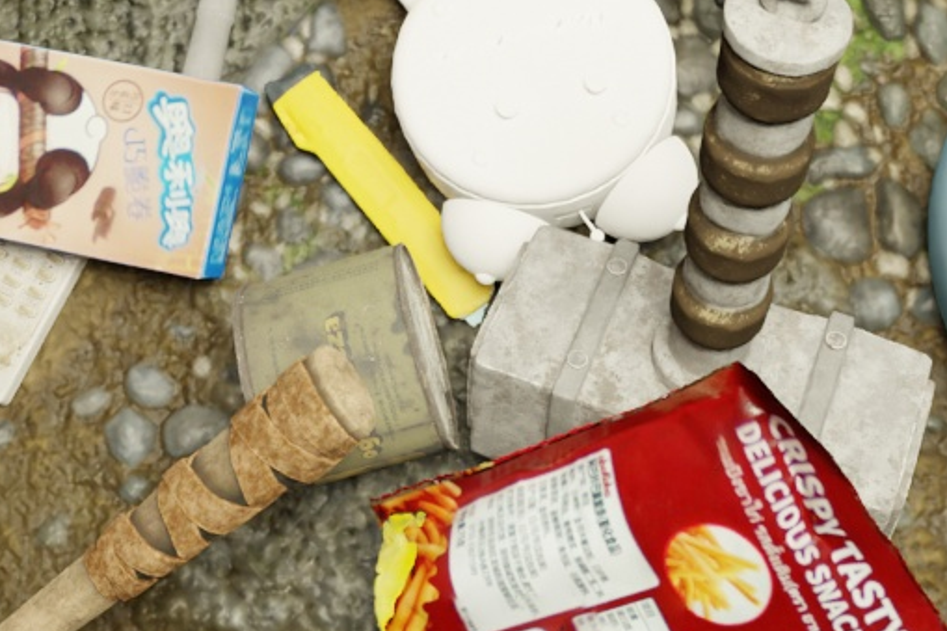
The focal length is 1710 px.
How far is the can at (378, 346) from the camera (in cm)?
71.8
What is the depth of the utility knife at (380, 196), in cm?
78.1
